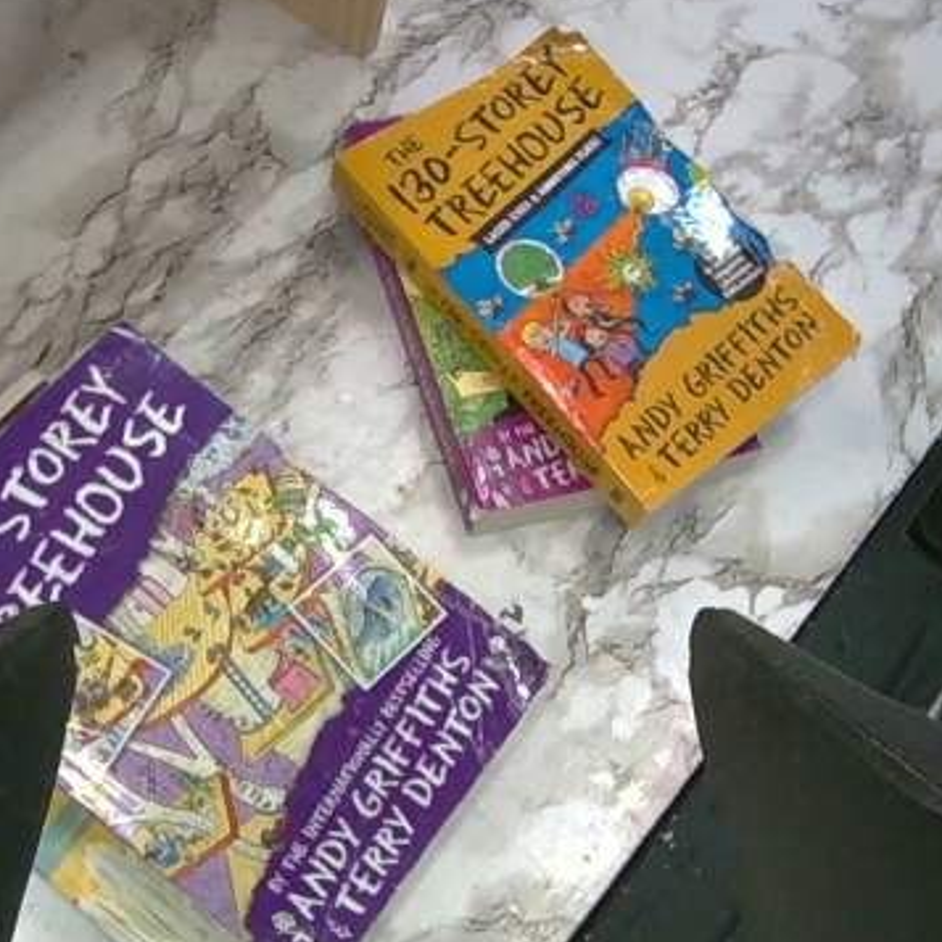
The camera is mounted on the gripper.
Q1. Which direction would be a mistaken instruction for sliding from the orange-yellow book at [581, 249] over to the purple book at [294, 700] in this image, right or left?
A1. Right.

Q2. If the purple book at [294, 700] stays put and the orange-yellow book at [581, 249] is nudged sideways toward it, is the orange-yellow book at [581, 249] nudged right or left?
A2. Left.

